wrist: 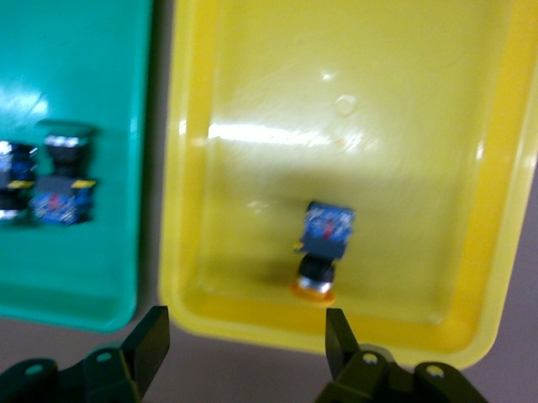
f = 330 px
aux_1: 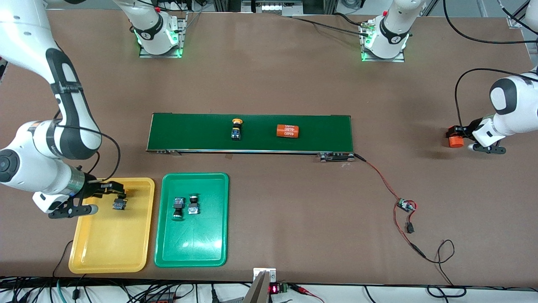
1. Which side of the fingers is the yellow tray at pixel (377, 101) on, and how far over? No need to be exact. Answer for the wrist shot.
Looks like 10 centimeters right.
